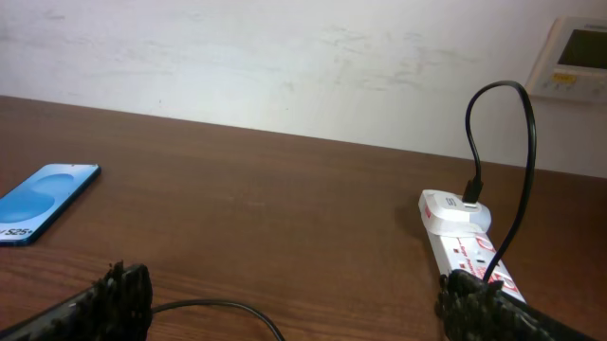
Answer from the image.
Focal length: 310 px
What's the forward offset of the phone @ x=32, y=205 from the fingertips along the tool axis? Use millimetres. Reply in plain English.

Still 231 mm.

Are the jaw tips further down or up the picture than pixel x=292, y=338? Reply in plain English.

In the picture, the jaw tips appear further up.

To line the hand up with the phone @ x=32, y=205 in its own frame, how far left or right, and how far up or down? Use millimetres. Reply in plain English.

It's 313 mm to the left and 113 mm down.

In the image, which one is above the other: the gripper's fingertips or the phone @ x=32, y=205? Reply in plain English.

In the image, the phone @ x=32, y=205 is above the gripper's fingertips.

